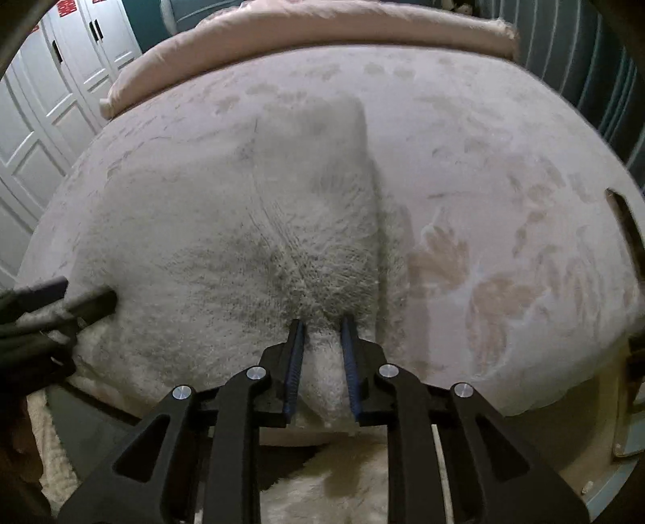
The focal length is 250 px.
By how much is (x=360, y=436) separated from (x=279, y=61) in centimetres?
73.6

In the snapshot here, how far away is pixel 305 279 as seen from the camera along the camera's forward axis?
0.377 ft

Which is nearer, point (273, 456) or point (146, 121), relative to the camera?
point (273, 456)

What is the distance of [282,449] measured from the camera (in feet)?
0.45

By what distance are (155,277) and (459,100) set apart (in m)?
0.45

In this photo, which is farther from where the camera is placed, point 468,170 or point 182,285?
point 468,170

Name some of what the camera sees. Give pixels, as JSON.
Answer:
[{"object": "cream shaggy rug", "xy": [330, 484]}]

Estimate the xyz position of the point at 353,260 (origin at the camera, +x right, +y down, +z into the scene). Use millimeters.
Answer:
(15, 0, 118)

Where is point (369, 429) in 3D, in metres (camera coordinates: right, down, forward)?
(0.028, 0.098, 0.119)

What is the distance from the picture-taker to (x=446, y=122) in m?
0.26

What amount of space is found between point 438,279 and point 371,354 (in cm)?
9.9

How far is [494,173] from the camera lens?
8.02 inches

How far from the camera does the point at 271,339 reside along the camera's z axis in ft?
0.35

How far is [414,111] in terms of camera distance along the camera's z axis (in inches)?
10.74

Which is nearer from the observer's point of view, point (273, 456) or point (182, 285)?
point (182, 285)

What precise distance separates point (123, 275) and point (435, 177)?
26.3 cm

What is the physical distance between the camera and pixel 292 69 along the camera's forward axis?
41.8 centimetres

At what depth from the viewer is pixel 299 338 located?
100 millimetres
